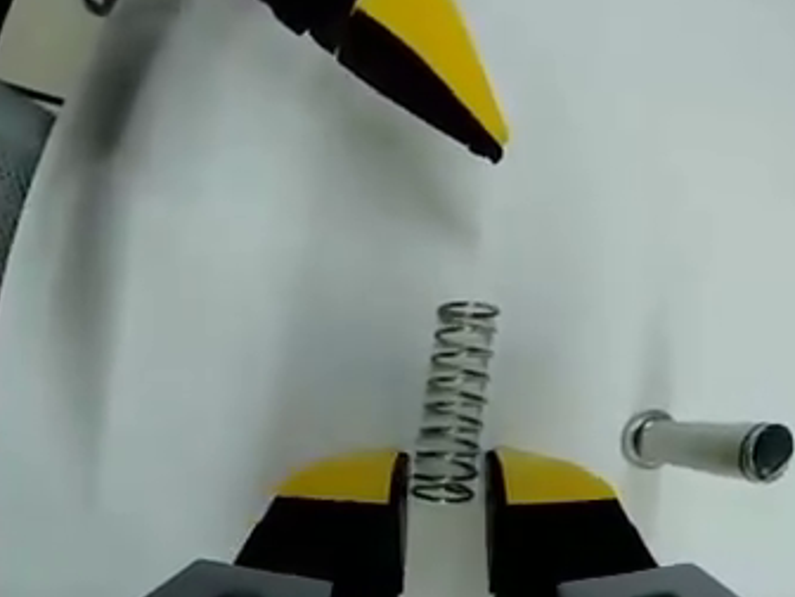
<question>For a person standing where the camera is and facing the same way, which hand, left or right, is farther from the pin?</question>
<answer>left</answer>
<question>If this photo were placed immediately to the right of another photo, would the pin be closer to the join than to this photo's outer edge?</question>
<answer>no</answer>
